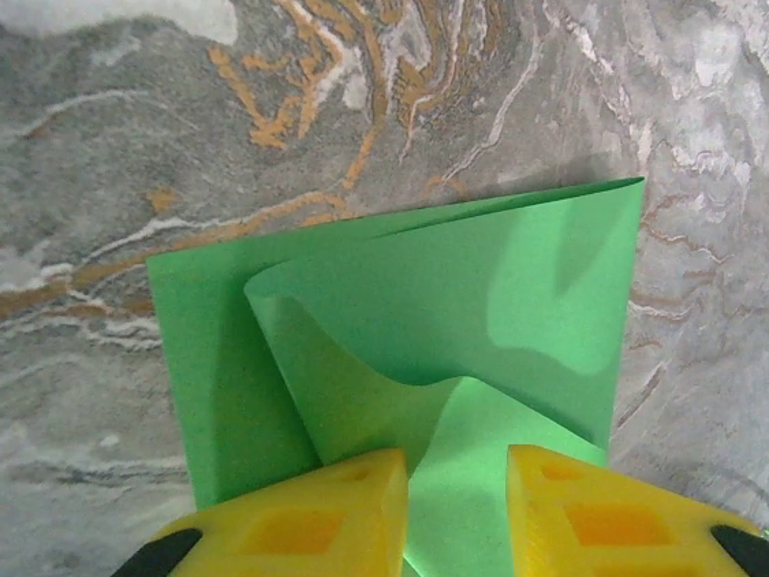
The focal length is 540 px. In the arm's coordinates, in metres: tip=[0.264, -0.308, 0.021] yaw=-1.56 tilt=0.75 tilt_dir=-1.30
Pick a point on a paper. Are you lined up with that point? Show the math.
Paper: pixel (410, 315)
Where the gripper would land if lowered vertically: (441, 468)
Error right in the picture ≈ -0.006 m
Error up in the picture ≈ 0.030 m
Picture right, in the arm's axes = (cos(yaw), sin(yaw)) = (cos(-1.56), sin(-1.56)) = (0.011, -1.000)
Picture up, in the arm's axes = (-sin(yaw), cos(yaw)) = (1.000, 0.011)
Move = error right · picture right + error up · picture up = -0.006 · (0.011, -1.000) + 0.030 · (1.000, 0.011) = (0.030, 0.006) m
Target = tip + move = (0.264, -0.308) + (0.030, 0.006) = (0.294, -0.302) m
Distance to move = √(0.030² + 0.006²) = 0.031 m
Lined up (within 0.02 m)? 0.031 ≥ 0.02, so no
